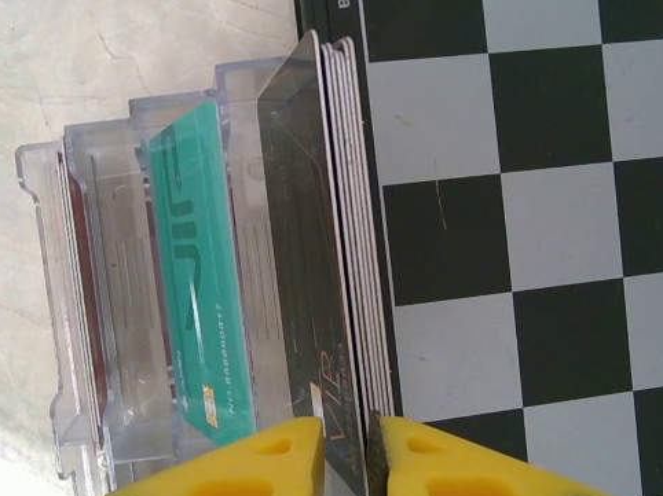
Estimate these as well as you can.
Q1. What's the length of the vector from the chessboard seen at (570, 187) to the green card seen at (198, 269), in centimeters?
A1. 12.4 cm

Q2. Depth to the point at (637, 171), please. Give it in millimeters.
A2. 180 mm

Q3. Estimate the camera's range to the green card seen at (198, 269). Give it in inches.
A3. 5.4 in

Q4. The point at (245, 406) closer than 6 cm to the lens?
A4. nope

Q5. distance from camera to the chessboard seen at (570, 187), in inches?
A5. 7.0 in

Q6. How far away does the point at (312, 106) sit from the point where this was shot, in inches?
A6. 3.8 in

